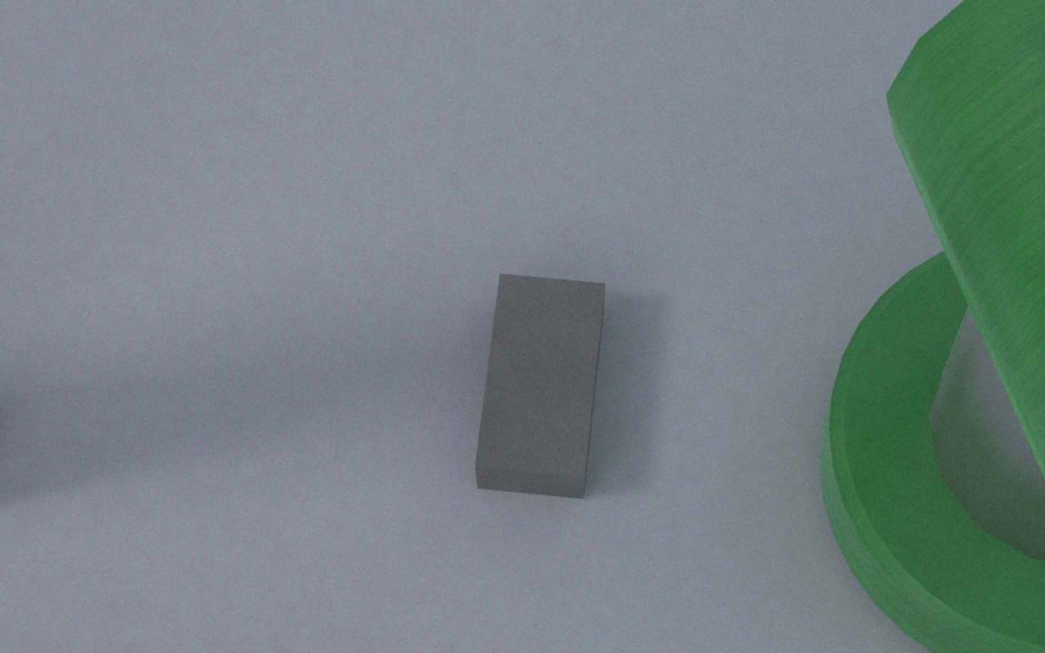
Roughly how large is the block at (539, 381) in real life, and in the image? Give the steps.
Real span ≈ 6.9 cm
Endpoints: (528, 493), (551, 278)
Span in pixels = √((551 − 528)² + (493 − 278)²) = 216 px
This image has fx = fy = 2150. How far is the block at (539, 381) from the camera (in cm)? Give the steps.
Depth = focal length × real span ÷ span in pixels = 2150 × 6.9 ÷ 216 = 68.7 cm
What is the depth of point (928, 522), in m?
0.632
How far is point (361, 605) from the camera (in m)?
0.661
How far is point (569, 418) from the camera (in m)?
0.665
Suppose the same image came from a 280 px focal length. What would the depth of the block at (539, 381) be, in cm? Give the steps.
Depth = focal length × real span ÷ span in pixels = 280 × 6.9 ÷ 216 = 8.9 cm
